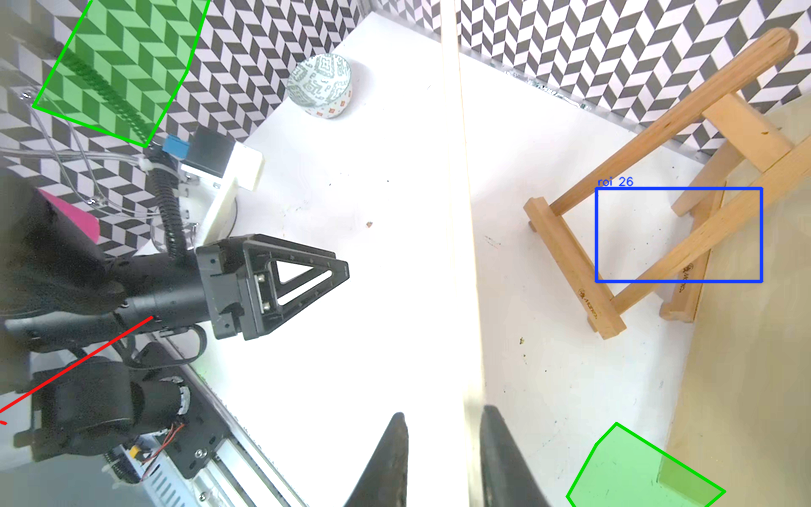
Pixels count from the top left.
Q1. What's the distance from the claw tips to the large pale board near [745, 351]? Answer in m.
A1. 0.356

